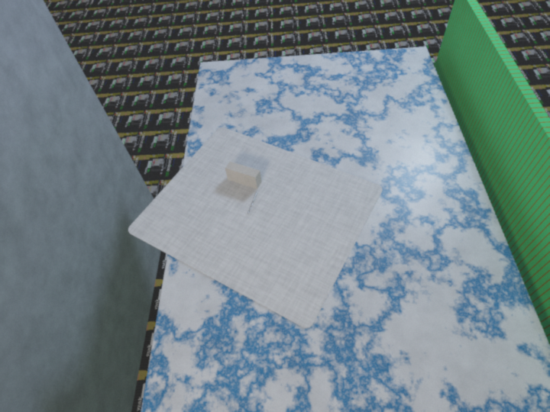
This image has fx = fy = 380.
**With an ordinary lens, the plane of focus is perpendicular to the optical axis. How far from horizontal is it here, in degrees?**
35°

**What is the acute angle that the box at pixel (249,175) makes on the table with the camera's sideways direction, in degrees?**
24°

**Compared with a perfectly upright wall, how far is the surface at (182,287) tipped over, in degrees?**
90°

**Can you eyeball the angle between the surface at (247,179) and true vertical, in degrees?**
1°

